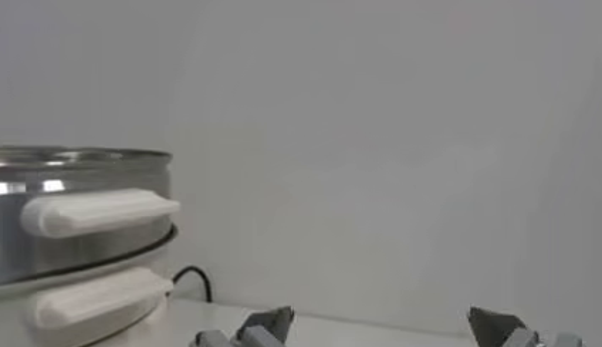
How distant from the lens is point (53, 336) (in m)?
0.323

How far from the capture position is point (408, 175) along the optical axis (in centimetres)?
55.9

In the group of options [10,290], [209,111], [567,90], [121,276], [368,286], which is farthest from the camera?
[209,111]

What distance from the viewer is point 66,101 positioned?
2.498 feet

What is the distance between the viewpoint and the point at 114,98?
725 mm

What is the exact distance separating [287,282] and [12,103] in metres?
0.528

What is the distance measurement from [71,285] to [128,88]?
44.6 centimetres

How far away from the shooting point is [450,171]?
0.538m

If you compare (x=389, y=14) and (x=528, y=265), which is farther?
(x=389, y=14)

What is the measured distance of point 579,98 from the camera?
478mm

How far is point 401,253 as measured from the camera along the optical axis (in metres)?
0.569

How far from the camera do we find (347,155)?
58.7cm

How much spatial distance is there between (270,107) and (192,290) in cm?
28.7

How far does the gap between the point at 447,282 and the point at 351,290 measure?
0.125 metres

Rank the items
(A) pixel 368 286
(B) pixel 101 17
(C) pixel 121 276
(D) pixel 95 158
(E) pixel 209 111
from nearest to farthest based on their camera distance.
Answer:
(C) pixel 121 276, (D) pixel 95 158, (A) pixel 368 286, (E) pixel 209 111, (B) pixel 101 17

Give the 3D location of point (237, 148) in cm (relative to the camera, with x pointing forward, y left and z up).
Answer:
(64.8, 8.2, 3.2)

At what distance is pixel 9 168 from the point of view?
0.302 m

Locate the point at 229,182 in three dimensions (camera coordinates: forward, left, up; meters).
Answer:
(0.657, 0.095, -0.014)

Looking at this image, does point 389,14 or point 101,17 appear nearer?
point 389,14

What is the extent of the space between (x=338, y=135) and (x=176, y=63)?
252 millimetres

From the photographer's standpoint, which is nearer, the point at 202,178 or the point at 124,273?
the point at 124,273

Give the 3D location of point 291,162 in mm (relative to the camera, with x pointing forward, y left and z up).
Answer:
(618, 10, 13)

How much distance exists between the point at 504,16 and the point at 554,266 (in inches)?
11.21
